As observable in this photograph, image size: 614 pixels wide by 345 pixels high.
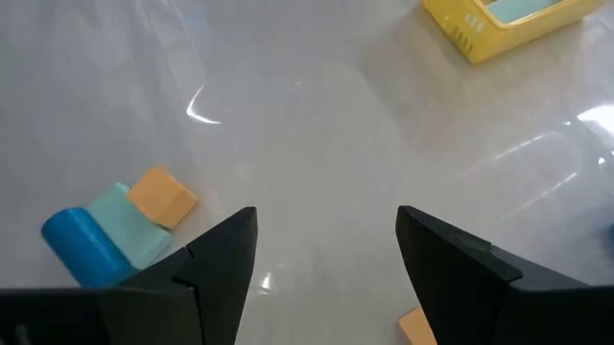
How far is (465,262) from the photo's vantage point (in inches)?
2.78

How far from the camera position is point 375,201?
9.04 inches

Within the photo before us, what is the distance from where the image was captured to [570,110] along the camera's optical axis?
0.249 m

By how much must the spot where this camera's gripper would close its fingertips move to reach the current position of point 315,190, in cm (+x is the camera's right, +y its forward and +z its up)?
(-0.3, 12.6, 0.3)

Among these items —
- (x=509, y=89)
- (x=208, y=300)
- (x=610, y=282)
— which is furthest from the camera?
(x=509, y=89)

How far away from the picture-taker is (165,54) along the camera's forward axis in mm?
291

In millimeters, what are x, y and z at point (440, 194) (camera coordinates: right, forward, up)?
(100, 229, -18)

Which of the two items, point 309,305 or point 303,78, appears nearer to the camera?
point 309,305

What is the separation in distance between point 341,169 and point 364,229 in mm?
49

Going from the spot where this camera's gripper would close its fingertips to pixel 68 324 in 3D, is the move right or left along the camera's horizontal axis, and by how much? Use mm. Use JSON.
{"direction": "left", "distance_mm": 37}

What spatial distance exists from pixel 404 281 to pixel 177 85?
0.243 metres

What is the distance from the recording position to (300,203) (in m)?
0.232

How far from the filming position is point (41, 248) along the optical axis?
22.9 cm

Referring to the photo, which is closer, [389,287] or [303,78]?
[389,287]

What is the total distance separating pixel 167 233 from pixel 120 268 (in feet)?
0.115

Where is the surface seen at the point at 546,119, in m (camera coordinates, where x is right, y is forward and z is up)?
(0.193, 0.247, 0.040)

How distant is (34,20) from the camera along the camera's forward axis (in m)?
0.315

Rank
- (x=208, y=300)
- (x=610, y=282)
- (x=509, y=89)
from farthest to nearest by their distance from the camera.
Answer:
(x=509, y=89) → (x=610, y=282) → (x=208, y=300)

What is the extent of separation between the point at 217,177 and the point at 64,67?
194 millimetres

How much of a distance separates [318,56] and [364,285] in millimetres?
196

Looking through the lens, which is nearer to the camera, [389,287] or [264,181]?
[389,287]

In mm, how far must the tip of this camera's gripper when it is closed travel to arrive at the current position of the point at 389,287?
125

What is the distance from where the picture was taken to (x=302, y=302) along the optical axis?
0.680 feet

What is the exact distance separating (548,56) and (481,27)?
0.087m

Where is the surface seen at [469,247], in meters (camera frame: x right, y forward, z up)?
(0.039, 0.074, -0.019)

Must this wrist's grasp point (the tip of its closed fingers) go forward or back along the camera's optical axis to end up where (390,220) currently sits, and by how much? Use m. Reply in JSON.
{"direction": "forward", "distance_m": 0.115}

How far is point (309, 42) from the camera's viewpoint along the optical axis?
28.7cm
